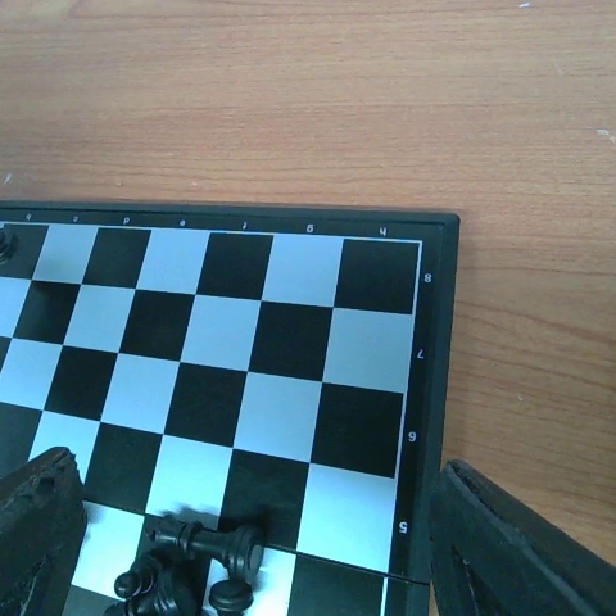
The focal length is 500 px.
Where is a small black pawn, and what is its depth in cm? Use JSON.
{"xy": [232, 596], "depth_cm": 17.2}
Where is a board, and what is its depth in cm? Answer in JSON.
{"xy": [235, 366], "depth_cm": 21.3}
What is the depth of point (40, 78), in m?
0.338
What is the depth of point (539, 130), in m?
0.227
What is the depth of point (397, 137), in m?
0.247
